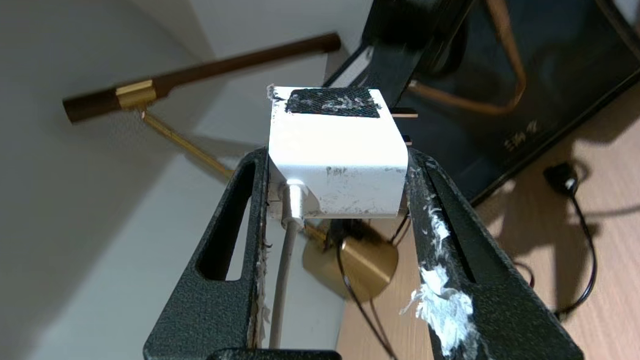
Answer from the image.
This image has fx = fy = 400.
The range from the camera to point (596, 302) is 0.37m.
The Euclidean distance from point (37, 280) to point (407, 355) measures 0.43m.
distance from point (596, 302) to point (152, 117) is roughly 0.52m
Along the optical axis, point (407, 355) lies beyond point (37, 280) by 0.12m.
Along the optical axis, point (152, 117) is offset behind point (332, 197) by 0.36m.
Taking depth into account, point (167, 85) and point (332, 197) are 0.40m apart.
